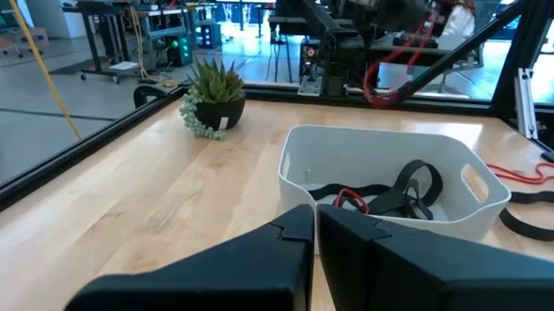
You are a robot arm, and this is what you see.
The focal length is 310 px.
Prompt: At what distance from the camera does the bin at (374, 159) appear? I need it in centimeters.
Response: I'd estimate 37.3 cm.

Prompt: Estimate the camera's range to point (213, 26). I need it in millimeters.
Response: Depth: 4474 mm.

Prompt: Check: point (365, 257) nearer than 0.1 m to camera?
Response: yes

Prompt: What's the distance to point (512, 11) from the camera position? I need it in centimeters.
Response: Somewhere near 56.6 cm.

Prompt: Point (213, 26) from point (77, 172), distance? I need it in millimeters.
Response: It comes to 4513 mm.

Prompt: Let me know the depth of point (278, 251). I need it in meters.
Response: Roughly 0.060 m.

